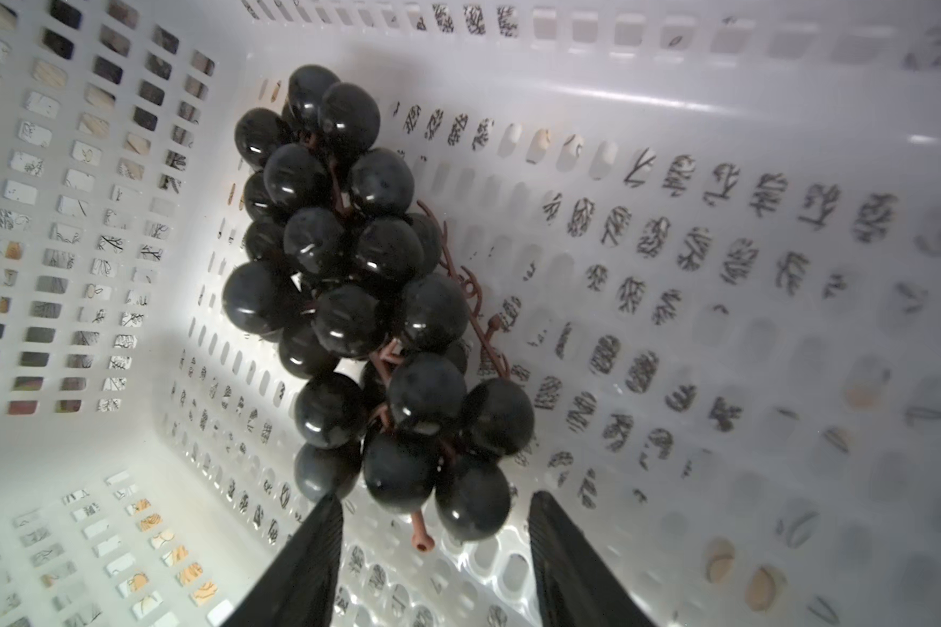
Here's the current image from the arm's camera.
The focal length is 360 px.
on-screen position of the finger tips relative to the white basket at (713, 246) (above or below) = below
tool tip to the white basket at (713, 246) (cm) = 10.1
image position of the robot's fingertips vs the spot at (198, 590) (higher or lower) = higher
